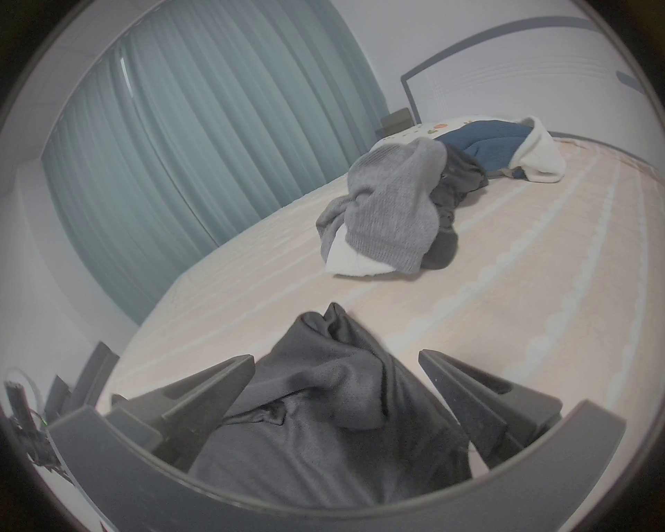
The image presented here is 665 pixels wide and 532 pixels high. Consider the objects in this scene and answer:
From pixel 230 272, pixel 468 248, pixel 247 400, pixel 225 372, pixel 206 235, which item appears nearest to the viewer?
pixel 225 372

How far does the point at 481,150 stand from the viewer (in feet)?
0.709

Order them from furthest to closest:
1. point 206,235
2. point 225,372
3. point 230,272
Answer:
point 206,235, point 230,272, point 225,372

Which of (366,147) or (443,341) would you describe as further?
(366,147)

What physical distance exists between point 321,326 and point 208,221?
1446 mm

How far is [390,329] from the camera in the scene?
5.65 inches

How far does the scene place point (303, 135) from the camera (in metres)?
1.073

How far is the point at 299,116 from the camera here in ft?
3.290

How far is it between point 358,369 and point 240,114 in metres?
1.488

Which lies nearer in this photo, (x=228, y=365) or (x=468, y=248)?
(x=228, y=365)

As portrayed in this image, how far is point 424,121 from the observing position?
843mm

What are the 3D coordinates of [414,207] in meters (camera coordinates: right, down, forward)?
(0.075, -0.052, 0.149)

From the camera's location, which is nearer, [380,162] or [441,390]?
[441,390]

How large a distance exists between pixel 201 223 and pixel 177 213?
21.7 cm

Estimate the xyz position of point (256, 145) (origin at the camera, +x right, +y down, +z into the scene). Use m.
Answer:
(-0.515, -0.823, 1.031)

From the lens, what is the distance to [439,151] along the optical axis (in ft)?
0.587

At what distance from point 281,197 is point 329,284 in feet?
3.932

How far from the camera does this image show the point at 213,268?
0.624 metres

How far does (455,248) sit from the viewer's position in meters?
0.179

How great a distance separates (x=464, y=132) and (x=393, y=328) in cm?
36.1

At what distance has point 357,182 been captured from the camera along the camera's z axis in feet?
0.698

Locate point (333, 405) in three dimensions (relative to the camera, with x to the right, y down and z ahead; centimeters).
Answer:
(0.1, 8.7, 9.5)

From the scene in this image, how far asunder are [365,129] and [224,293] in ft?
4.900
